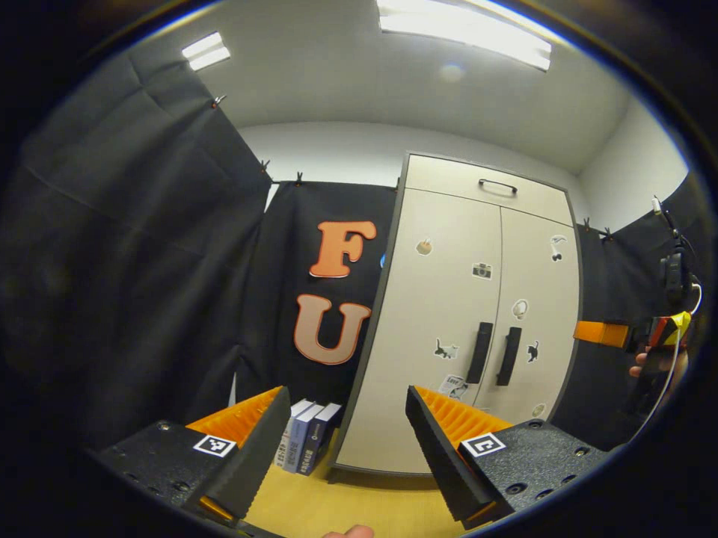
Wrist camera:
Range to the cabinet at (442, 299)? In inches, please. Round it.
19
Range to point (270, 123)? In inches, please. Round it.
83
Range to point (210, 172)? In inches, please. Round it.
27
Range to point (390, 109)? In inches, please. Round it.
69
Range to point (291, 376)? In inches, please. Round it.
39
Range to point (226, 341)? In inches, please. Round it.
36
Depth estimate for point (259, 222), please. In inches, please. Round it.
45
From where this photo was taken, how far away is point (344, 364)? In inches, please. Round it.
38
